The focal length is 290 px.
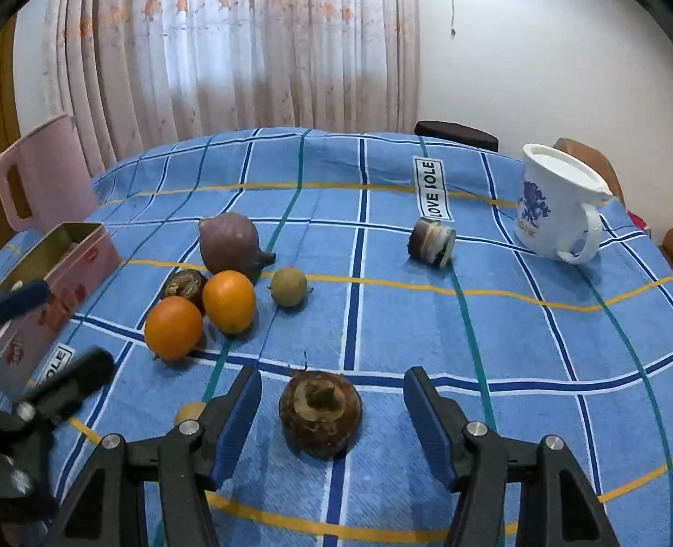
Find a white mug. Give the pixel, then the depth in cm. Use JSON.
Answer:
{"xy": [554, 206], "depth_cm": 19.9}

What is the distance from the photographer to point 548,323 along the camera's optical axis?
0.17 meters

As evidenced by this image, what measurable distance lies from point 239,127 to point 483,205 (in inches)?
48.50

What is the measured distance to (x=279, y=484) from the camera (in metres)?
0.10

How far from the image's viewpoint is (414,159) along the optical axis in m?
0.31

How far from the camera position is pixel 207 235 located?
0.19m

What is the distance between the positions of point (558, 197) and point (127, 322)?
0.38 m

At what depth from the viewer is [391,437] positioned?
116 millimetres

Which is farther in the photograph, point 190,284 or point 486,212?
point 486,212

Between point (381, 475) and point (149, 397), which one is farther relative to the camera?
point (149, 397)

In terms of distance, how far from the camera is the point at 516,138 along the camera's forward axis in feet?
5.80

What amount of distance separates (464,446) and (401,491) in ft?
0.18

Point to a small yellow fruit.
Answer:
[191, 412]

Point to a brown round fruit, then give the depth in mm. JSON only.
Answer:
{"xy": [321, 412], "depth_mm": 108}

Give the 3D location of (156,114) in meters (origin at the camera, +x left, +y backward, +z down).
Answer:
(0.693, -0.821, -0.643)

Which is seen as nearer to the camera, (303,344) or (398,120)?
(303,344)

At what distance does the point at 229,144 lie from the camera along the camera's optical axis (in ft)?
1.19

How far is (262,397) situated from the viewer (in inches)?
5.35

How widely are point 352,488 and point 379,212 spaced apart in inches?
9.73

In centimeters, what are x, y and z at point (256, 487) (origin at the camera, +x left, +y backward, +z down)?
(3.6, -9.7, 9.5)

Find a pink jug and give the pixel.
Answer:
[39,183]
